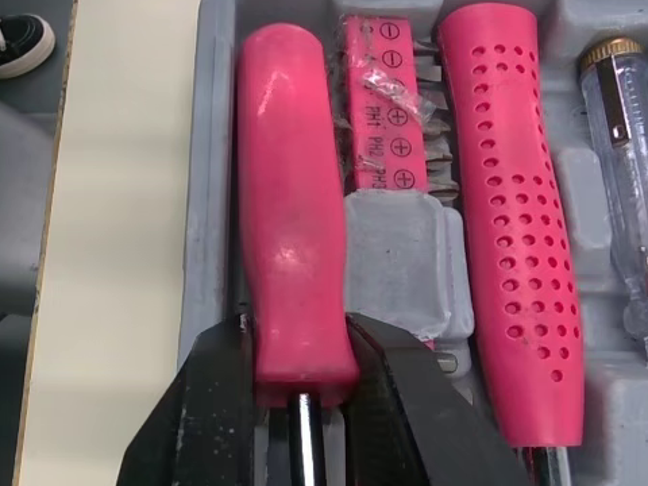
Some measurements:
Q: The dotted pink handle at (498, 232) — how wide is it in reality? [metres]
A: 0.020m
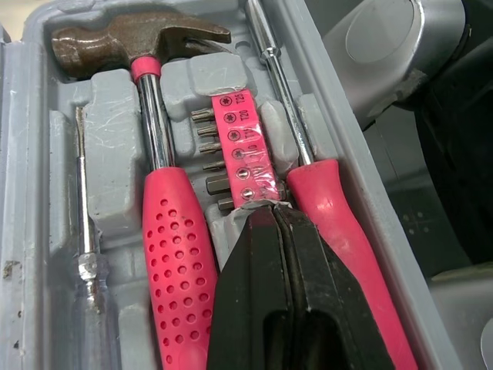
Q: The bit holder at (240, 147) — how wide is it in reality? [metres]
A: 0.016m
